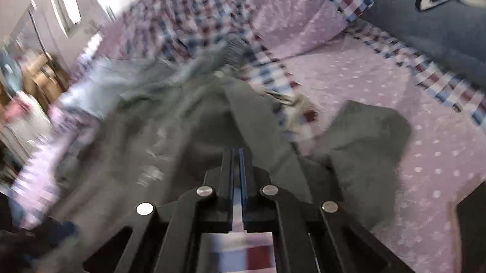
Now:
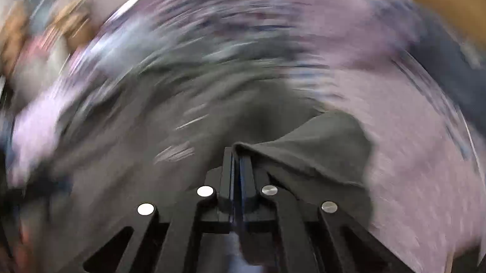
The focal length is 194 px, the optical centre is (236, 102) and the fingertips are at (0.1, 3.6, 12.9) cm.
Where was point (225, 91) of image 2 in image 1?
[190, 103]
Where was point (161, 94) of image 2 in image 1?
[137, 123]
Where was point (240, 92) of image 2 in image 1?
[204, 101]
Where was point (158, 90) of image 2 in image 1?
[134, 120]
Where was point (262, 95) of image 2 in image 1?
[225, 99]
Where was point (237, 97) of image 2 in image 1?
[201, 107]
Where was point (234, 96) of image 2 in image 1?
[198, 107]
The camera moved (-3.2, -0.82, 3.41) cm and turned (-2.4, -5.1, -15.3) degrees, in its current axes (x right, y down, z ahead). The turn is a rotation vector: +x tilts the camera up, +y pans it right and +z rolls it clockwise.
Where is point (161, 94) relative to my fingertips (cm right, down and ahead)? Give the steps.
Same point in image 1: (137, 123)
Lens distortion: too large to triangulate
Depth ~ 33.7 cm
Right of the camera ~ -13.7 cm
Down from the camera ~ -1.5 cm
Offset = (right, down, depth) - fingertips = (-13.7, -1.5, 33.7) - (0.1, 3.6, 12.9) = (-13.8, -5.1, 20.8) cm
Is that point where the fingertips would close? no
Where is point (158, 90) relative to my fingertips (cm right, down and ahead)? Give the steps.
Same point in image 1: (134, 120)
Lens distortion: too large to triangulate
Depth ~ 33.9 cm
Right of the camera ~ -14.4 cm
Down from the camera ~ -2.2 cm
Offset = (right, down, depth) - fingertips = (-14.4, -2.2, 33.9) - (0.1, 3.6, 12.9) = (-14.5, -5.8, 21.0) cm
Is that point where the fingertips would close? no
